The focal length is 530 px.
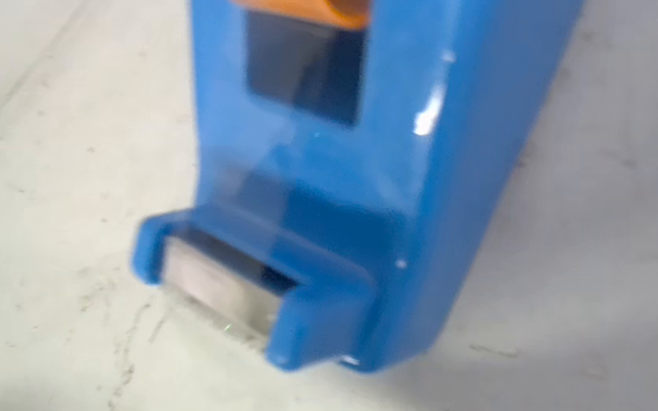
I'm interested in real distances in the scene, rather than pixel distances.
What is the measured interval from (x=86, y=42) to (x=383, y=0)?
0.120 meters

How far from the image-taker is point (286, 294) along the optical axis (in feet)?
0.259

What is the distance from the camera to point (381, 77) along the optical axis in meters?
0.076

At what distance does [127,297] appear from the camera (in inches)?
6.03

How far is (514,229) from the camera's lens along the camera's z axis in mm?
102

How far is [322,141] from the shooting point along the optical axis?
85 mm

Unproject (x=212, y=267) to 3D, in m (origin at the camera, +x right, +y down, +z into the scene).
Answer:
(-0.019, 0.009, 0.084)

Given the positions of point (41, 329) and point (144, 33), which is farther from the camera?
point (41, 329)

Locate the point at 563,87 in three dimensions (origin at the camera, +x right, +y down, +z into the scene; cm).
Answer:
(4.1, -1.9, 9.8)

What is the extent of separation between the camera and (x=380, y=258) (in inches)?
3.32

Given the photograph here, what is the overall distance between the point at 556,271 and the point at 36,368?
0.547ft

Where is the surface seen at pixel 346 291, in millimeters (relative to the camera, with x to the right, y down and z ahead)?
(3, 13, 82)

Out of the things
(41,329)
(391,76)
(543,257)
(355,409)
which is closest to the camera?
(391,76)

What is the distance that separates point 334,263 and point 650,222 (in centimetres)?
5.3

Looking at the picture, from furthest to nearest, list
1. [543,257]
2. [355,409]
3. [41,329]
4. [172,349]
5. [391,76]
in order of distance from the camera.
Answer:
1. [41,329]
2. [172,349]
3. [355,409]
4. [543,257]
5. [391,76]

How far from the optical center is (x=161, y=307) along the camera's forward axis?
0.147 m

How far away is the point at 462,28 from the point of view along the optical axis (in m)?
0.069

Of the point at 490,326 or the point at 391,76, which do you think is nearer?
the point at 391,76

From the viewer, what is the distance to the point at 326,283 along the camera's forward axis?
82 millimetres

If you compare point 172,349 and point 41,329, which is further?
point 41,329

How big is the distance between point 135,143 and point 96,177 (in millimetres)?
19
